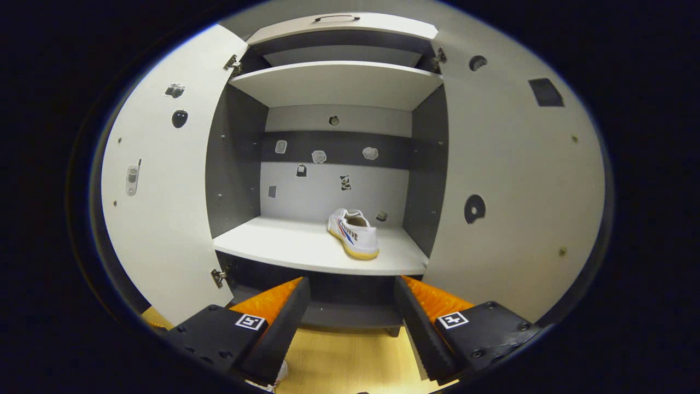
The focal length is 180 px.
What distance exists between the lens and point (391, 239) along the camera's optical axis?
0.437 metres

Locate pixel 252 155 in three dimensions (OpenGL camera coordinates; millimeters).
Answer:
(-310, 164, -474)

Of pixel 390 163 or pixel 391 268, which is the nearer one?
pixel 391 268

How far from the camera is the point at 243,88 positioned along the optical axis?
306mm

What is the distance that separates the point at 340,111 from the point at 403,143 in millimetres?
232

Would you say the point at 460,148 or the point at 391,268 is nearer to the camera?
the point at 460,148

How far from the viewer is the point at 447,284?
206 millimetres

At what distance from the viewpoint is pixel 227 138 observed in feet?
1.090

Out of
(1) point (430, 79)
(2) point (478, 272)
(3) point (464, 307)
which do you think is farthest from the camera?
(1) point (430, 79)

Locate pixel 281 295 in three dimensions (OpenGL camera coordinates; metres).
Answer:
(-0.051, -0.079, -0.105)

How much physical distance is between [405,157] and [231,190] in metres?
0.518

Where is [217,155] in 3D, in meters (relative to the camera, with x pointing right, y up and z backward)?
(-0.313, 0.121, -0.308)

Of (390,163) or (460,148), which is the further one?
(390,163)

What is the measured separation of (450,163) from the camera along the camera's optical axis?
0.788ft

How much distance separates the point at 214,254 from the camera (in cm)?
30.1

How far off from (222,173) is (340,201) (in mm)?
359

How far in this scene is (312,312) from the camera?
35.6cm

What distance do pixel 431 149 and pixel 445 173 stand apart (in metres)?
0.100

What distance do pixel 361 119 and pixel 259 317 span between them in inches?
22.47

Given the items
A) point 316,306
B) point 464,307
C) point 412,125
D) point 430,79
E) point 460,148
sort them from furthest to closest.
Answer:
1. point 412,125
2. point 316,306
3. point 430,79
4. point 460,148
5. point 464,307

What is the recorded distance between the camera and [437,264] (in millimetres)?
251

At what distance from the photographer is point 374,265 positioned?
0.996 feet

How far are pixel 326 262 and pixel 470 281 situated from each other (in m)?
0.242
